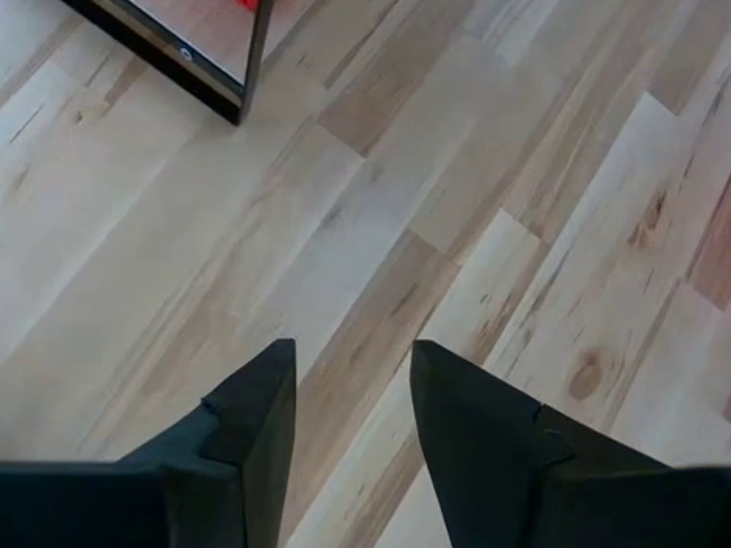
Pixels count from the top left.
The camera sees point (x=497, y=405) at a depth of 77 millimeters.
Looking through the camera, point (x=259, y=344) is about 284 millimeters away.
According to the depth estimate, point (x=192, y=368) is 271 millimeters from the camera.
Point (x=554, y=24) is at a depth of 369 millimeters.
